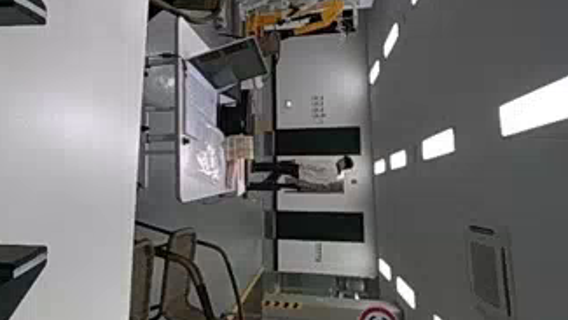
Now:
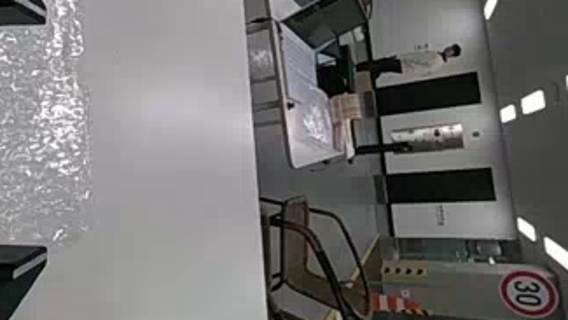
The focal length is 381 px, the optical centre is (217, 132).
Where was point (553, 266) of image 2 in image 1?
[400, 303]
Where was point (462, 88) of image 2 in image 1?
[346, 139]
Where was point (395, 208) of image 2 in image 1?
[281, 244]
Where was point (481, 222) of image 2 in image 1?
[350, 261]
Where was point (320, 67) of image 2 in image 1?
[221, 107]
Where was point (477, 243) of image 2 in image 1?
[346, 280]
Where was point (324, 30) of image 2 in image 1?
[227, 74]
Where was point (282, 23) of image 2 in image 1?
[188, 61]
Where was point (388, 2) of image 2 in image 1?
[293, 54]
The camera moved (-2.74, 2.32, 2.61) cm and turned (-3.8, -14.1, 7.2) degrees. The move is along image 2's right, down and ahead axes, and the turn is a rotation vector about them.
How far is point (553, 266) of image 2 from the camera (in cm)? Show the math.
Match in image 1: (400, 303)
Lens distortion: small
With the camera's turn undone = (400, 303) rotated by (3.8, 14.1, -7.2) degrees = (549, 267)
Parallax in x = 549 - 553 = -4 px, too small to triangulate
Estimated depth: about 602.6 cm
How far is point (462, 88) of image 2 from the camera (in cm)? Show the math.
Match in image 1: (346, 139)
Lens distortion: small
With the camera's turn undone = (346, 139) rotated by (3.8, 14.1, -7.2) degrees = (461, 88)
Parallax in x = 461 - 462 = -1 px, too small to triangulate
Estimated depth: about 828.7 cm
